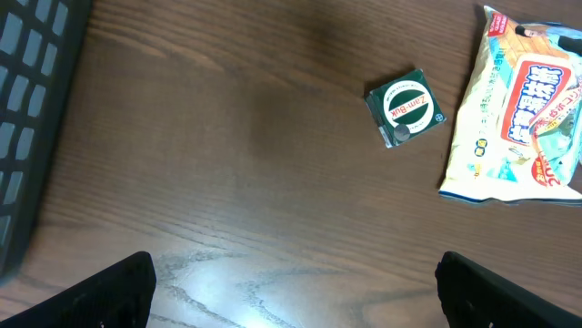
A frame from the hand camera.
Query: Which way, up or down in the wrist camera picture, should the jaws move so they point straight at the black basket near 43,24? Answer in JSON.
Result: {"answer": "up"}
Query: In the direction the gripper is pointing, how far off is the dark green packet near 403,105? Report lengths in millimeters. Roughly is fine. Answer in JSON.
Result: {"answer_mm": 228}
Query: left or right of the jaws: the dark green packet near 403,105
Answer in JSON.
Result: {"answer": "right"}
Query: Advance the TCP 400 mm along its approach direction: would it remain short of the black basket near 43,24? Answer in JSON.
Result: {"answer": false}
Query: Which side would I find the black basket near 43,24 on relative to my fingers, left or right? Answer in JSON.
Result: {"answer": "left"}
